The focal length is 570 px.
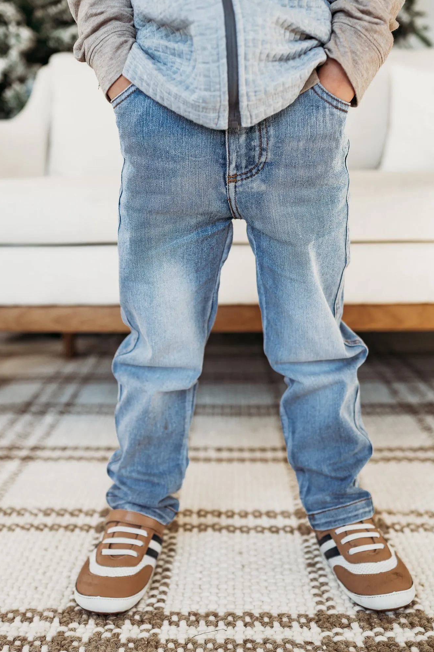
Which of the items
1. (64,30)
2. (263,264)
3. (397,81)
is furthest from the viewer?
(64,30)

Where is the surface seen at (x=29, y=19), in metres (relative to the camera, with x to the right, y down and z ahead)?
(-0.60, -0.99, 1.79)

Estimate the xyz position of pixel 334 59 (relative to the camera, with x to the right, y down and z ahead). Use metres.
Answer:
(0.11, -0.24, 0.51)

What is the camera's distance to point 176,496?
806 mm

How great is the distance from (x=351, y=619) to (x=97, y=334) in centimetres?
137

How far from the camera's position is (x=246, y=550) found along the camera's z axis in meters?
0.68

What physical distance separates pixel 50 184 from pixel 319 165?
661 mm

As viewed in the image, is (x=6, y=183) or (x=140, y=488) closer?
(x=140, y=488)

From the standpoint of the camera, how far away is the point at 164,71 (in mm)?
498

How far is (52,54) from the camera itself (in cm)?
181

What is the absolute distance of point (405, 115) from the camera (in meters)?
1.30

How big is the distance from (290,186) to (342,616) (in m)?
0.43

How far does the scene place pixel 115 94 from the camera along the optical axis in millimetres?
532

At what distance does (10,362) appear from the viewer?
146cm

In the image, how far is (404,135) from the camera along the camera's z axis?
130 cm

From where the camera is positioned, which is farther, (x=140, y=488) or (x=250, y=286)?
(x=250, y=286)

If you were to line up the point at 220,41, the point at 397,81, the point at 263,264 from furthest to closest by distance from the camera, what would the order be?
the point at 397,81, the point at 263,264, the point at 220,41

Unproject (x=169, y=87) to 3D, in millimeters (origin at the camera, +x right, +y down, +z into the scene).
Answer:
(-42, -209, 488)

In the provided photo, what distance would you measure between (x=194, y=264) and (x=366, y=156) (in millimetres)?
1002

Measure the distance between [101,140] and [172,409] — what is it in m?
1.01

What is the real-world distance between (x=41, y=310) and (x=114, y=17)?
0.62 m

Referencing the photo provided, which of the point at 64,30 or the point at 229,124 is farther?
the point at 64,30

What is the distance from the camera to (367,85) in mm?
520
